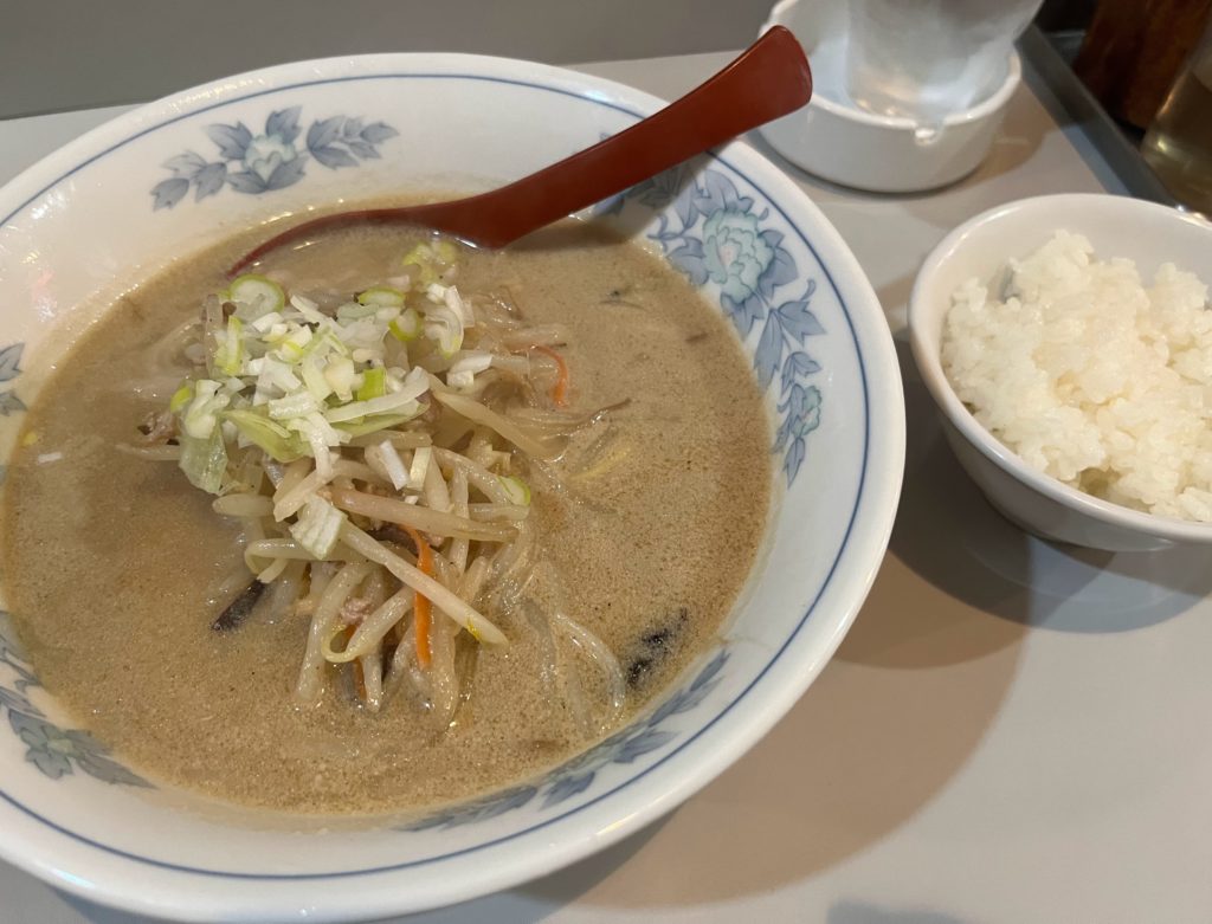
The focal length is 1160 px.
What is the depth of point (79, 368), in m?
0.316
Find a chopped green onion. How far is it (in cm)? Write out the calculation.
Location: (373, 422)
Edges: (337, 428), (423, 408)
Size in the image = √((423 - 337)² + (428 - 408)²) = 88 px
Real size ≈ 2.0 cm
Depth = focal length × real size / size in the image = 1160 × 2.0 / 88 = 26.4 cm
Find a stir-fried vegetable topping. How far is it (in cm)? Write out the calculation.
Location: (379, 469)
Edges: (269, 276), (451, 716)
Size in the image = √((451 - 269)² + (716 - 276)²) = 476 px
Real size ≈ 11.1 cm
Depth = focal length × real size / size in the image = 1160 × 11.1 / 476 = 27.1 cm
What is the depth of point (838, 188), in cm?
39.9
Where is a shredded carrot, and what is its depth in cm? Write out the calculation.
Location: (421, 600)
Edges: (419, 532), (423, 666)
Size in the image = √((423 - 419)² + (666 - 532)²) = 134 px
Real size ≈ 3.0 cm
Depth = focal length × real size / size in the image = 1160 × 3.0 / 134 = 26.0 cm
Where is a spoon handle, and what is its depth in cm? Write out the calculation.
Location: (611, 156)
Edges: (229, 272), (810, 73)
Size in the image = √((810 - 229)² + (272 - 73)²) = 614 px
Real size ≈ 17.0 cm
Depth = focal length × real size / size in the image = 1160 × 17.0 / 614 = 32.1 cm
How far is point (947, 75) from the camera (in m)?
0.390
